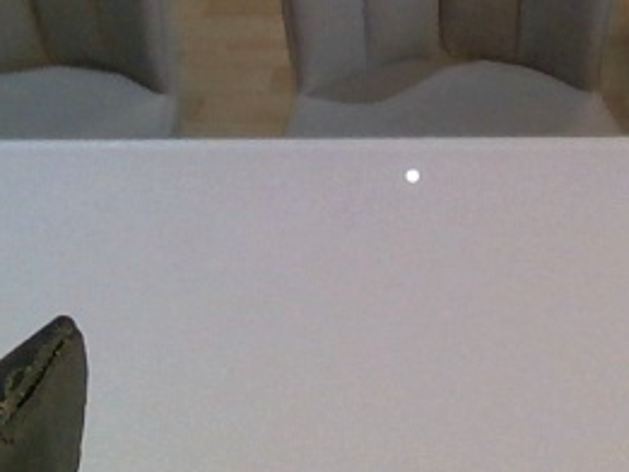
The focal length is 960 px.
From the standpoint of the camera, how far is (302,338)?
0.612 m

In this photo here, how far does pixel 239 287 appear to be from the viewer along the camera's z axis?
2.145 ft

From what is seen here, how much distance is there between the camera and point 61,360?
0.317ft

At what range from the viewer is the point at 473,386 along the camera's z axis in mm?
568

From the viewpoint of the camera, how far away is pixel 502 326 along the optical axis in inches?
23.87

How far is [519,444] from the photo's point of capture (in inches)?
20.93

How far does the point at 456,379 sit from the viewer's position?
1.884ft

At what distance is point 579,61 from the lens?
1244mm
